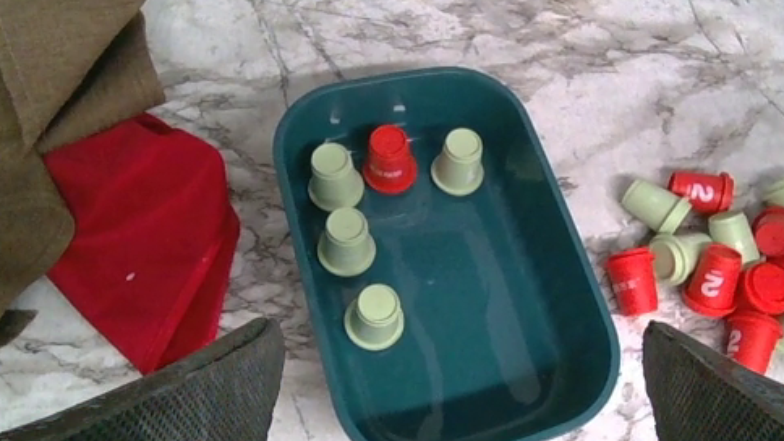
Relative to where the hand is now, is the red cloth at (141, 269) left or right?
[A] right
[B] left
B
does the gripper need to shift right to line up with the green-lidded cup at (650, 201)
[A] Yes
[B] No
A
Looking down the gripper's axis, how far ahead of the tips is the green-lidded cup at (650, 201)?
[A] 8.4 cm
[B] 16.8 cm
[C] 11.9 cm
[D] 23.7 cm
D
